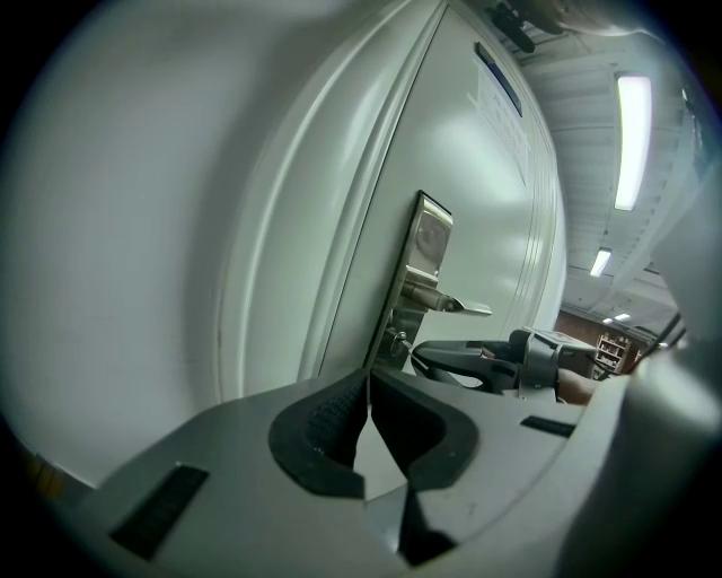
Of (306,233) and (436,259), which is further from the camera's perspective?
(436,259)

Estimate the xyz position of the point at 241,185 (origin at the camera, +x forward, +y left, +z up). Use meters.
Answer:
(0.102, 0.092, 0.077)

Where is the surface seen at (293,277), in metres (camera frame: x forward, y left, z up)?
(0.144, 0.061, 0.009)

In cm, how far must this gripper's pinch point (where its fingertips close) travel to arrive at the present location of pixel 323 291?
9.1

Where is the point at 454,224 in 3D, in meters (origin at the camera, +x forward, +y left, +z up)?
(0.240, -0.143, 0.099)

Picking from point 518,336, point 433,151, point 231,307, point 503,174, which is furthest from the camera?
point 503,174

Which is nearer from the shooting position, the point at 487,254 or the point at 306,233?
the point at 306,233

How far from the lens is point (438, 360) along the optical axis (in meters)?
0.160

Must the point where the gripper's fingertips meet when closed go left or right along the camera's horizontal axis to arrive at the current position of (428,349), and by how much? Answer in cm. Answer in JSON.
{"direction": "right", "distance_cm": 6.3}

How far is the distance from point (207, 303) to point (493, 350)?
0.884 ft

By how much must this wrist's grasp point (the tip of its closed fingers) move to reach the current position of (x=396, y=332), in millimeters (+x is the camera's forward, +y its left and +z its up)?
(110, -36, -8)

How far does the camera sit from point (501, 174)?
0.282 metres

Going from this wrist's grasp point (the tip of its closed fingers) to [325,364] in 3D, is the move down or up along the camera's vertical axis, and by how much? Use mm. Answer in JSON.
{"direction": "down", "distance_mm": 42}

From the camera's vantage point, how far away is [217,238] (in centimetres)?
10.8

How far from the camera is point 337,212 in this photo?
0.154 meters

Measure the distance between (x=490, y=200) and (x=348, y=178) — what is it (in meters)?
0.309

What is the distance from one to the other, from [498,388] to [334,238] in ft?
0.726

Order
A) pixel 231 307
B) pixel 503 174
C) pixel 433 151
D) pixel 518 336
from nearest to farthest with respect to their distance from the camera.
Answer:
pixel 231 307, pixel 518 336, pixel 433 151, pixel 503 174

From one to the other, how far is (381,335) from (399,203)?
16.6 centimetres

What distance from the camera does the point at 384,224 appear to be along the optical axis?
0.617ft

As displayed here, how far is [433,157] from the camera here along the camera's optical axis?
19.7cm

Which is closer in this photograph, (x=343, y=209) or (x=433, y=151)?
(x=343, y=209)

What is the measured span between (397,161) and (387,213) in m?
0.069

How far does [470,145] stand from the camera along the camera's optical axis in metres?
0.223

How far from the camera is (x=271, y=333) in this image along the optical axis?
143 millimetres

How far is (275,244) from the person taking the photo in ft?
0.411

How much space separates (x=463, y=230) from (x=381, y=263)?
0.168 metres
